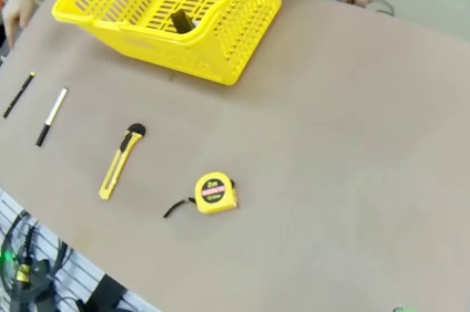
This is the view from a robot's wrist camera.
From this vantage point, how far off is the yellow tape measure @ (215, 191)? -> 58.9 cm
